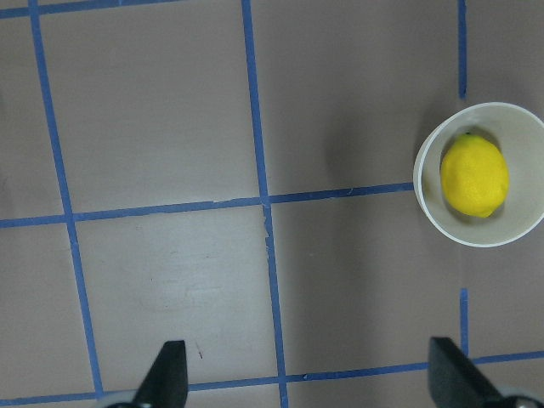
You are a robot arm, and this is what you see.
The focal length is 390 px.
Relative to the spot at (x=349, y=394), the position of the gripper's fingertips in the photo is higher.
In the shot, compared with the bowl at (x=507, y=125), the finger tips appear lower.
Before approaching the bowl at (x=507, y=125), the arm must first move 23.7 cm to the right and 11.3 cm up.
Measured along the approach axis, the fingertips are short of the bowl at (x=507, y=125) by 28.1 cm.
